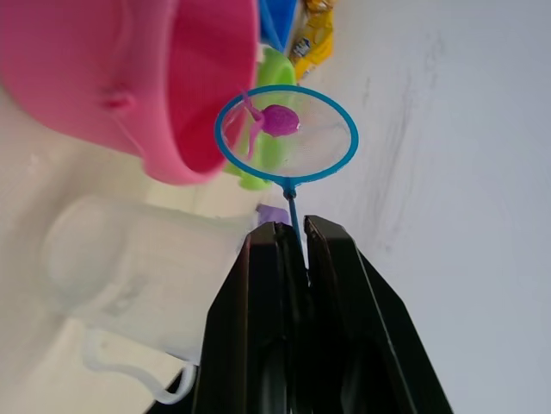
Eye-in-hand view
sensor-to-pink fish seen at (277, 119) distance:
18.5 cm
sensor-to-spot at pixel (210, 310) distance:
6.4 cm
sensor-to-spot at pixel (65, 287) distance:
23.0 cm
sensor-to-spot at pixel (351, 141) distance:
17.8 cm
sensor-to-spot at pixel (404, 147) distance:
73.8 cm
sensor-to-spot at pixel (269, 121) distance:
18.4 cm
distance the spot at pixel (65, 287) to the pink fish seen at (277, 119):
18.5 cm
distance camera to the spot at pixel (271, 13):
32.4 cm
